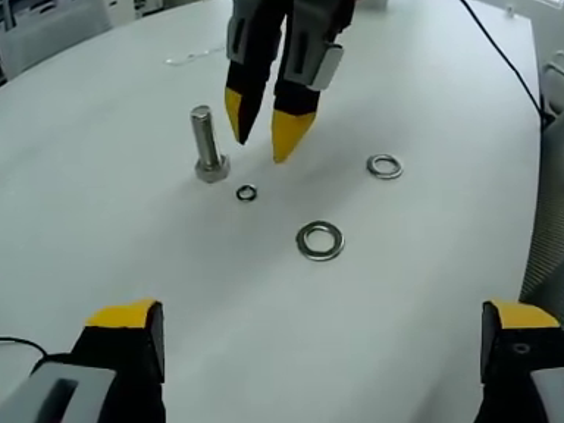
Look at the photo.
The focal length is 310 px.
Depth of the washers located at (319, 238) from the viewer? 23.6 cm
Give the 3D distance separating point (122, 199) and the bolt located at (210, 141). 10.5 cm
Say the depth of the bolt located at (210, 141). 26.0 cm
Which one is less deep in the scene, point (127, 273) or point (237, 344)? point (237, 344)
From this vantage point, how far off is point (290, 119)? 20.9 cm
